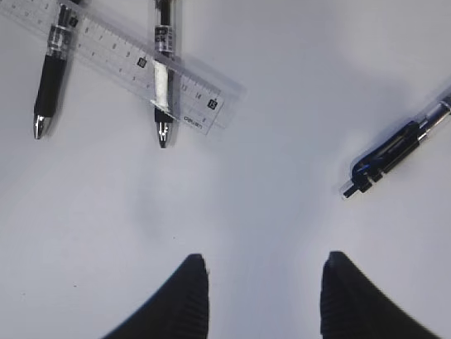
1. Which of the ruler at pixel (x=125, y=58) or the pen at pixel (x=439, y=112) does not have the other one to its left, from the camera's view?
the ruler
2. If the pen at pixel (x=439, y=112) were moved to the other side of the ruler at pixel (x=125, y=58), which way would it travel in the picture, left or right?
left
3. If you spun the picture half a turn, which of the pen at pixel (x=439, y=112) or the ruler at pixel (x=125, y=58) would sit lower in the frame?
the ruler
